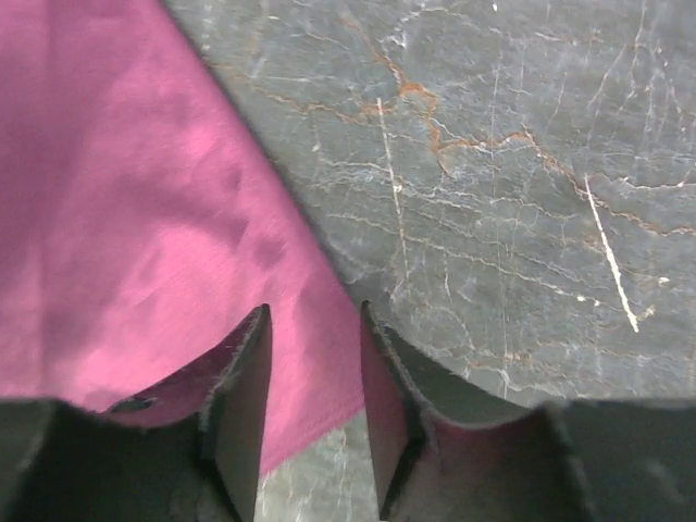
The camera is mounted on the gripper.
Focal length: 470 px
lens-to-surface at <415, 45> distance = 18.7 cm
real distance the surface at <539, 54> to the surface at <305, 243> = 11.9 cm
viewer distance to the surface at <30, 166> = 18.2 cm
camera range to the surface at <91, 340> = 19.1 cm
est. distance the surface at <415, 45> to the surface at <669, 388> = 17.9 cm
camera-to-surface at <305, 243> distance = 19.2 cm
